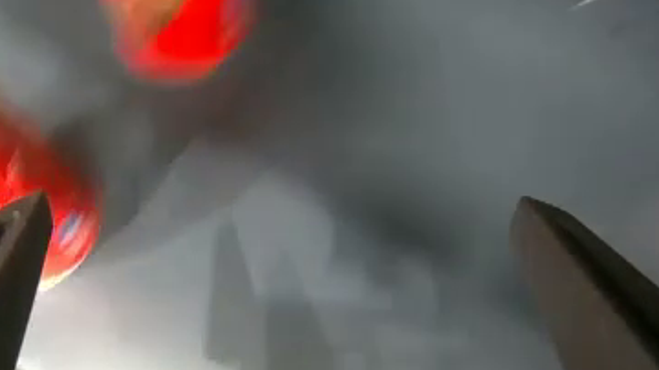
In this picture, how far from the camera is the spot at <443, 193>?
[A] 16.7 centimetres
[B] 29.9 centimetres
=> B
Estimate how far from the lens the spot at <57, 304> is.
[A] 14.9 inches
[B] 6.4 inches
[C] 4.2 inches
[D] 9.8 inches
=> D
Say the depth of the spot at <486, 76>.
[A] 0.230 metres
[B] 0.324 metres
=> B
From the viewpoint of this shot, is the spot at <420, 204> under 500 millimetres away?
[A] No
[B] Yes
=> B
